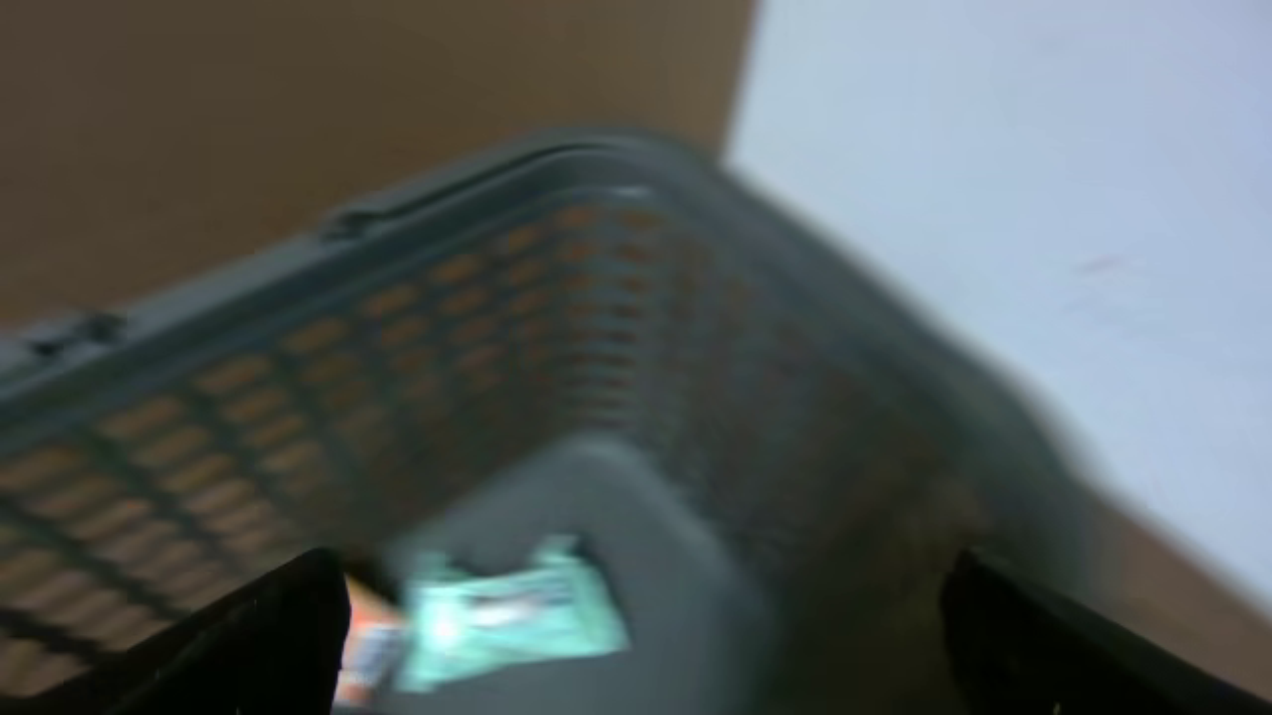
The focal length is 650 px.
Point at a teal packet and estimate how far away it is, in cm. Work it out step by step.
Location: (527, 616)
Endpoints: (410, 625), (605, 586)
Apparent span = sqrt((605 - 410)**2 + (625 - 586)**2) = 199 px
Actual span ~ 12.4 cm
Depth = focal length * actual span / apparent span = 650 * 12.4 / 199 = 40.5 cm
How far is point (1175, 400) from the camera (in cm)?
46.3
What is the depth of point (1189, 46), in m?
0.382
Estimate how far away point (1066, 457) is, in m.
0.239
